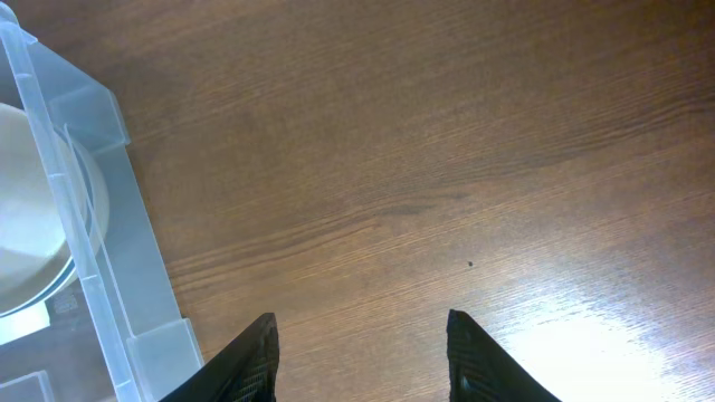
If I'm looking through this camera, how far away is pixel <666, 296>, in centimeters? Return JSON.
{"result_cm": 37.0}
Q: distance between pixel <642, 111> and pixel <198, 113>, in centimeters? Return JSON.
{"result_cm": 48.3}
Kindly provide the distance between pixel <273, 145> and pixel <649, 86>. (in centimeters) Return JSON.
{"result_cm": 41.0}
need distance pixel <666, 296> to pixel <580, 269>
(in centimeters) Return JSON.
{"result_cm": 9.0}
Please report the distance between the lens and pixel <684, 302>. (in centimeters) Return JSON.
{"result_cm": 36.9}
